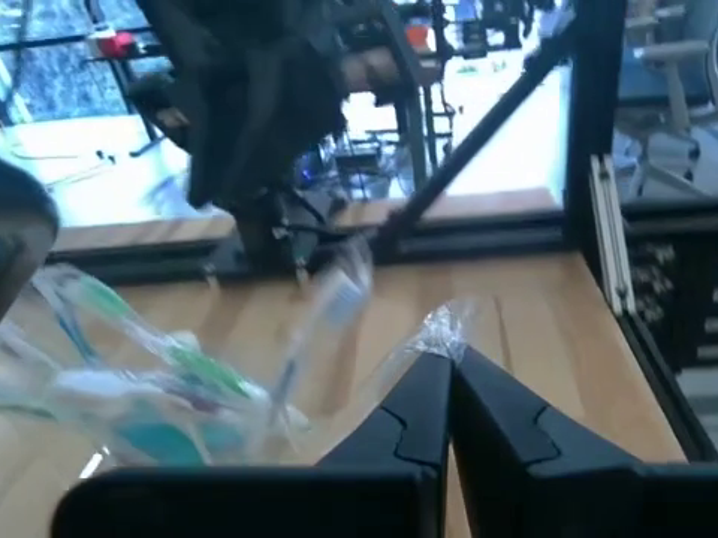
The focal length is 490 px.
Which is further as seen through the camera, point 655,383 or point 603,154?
point 603,154

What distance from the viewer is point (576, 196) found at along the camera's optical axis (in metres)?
0.476

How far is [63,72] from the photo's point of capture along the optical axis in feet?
14.725

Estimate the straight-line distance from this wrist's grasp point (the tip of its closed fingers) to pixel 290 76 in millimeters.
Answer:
196

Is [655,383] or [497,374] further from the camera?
[655,383]

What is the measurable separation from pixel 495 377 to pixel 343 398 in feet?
1.048

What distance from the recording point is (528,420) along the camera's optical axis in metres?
0.067

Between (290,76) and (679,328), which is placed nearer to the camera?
(290,76)

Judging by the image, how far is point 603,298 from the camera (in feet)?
1.427

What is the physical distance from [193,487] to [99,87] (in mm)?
5228

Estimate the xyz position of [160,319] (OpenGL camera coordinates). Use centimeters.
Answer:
(-20.9, -5.3, -53.6)

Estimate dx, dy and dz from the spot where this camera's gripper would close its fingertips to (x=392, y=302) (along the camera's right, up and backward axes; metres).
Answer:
(0.014, -0.014, -0.382)

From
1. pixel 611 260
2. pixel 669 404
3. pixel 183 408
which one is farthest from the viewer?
pixel 611 260

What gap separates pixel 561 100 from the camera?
44.6cm

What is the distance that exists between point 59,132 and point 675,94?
498.9cm

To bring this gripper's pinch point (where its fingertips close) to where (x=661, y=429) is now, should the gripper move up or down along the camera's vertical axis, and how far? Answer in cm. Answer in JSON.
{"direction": "down", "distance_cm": 8.9}

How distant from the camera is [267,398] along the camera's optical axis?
1.069 feet

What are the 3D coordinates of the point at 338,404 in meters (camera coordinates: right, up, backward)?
(-0.015, -0.107, -0.385)

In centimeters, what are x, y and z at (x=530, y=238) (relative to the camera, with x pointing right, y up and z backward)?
(18.9, 3.4, -51.8)

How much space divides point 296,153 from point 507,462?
0.232 meters

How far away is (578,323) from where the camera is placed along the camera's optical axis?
1.356 feet

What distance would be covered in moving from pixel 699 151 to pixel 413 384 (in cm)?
311.1

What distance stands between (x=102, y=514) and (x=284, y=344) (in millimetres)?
432

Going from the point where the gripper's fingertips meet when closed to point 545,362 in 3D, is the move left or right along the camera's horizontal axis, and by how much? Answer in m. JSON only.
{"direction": "right", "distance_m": 0.131}

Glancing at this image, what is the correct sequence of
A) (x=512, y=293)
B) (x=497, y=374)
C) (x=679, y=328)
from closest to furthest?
1. (x=497, y=374)
2. (x=512, y=293)
3. (x=679, y=328)

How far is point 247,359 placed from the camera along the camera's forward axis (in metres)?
0.453

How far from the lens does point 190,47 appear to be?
27.8cm
